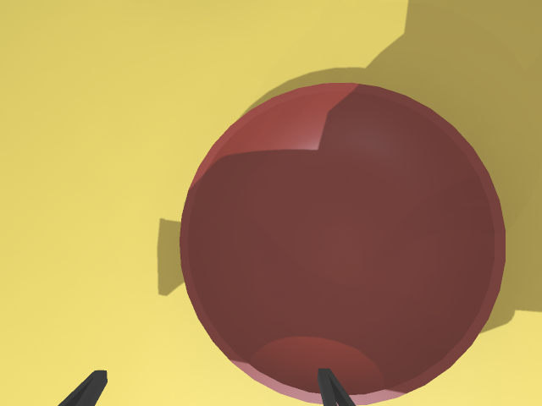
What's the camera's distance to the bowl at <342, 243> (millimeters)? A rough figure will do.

159

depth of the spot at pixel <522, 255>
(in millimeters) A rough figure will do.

150

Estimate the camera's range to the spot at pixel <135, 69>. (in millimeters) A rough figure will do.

192

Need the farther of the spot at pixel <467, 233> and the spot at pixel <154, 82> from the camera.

spot at pixel <154, 82>

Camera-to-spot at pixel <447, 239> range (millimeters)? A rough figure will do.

147

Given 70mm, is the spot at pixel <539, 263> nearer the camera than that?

No

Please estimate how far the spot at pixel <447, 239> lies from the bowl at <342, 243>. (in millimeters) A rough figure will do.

35

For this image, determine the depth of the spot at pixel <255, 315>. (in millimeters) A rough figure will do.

155

